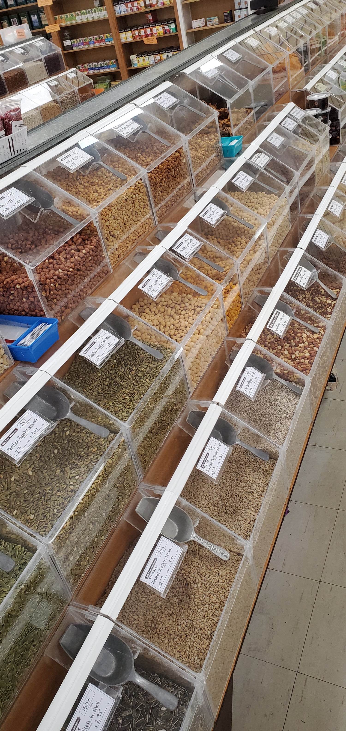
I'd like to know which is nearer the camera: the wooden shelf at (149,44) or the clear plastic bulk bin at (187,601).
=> the clear plastic bulk bin
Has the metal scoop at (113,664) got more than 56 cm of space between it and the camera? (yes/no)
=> yes
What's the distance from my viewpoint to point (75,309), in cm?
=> approx. 136.3 cm
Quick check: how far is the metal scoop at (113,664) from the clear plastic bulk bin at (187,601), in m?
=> approx. 0.202 m
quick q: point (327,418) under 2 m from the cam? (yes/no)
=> no
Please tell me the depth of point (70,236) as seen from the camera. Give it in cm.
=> approx. 133.3 cm
